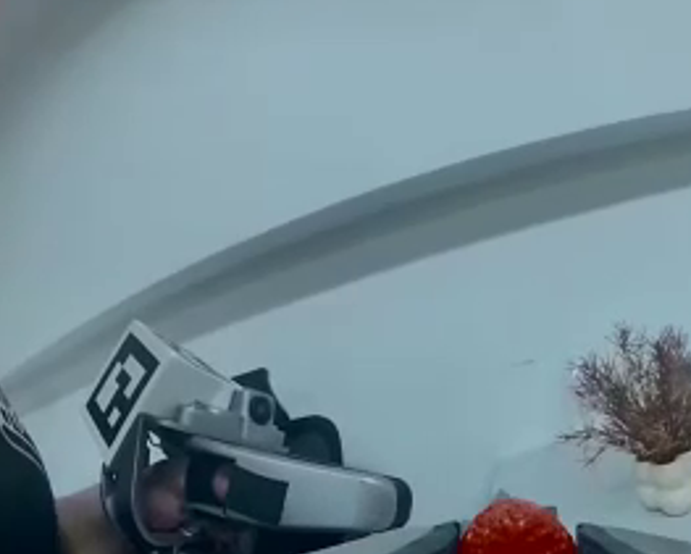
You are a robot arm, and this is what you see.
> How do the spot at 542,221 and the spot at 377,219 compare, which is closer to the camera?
spot at 542,221
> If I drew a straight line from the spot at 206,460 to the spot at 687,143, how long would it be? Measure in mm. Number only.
1208
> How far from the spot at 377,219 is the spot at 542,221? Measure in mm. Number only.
438
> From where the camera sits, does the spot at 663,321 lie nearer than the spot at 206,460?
No
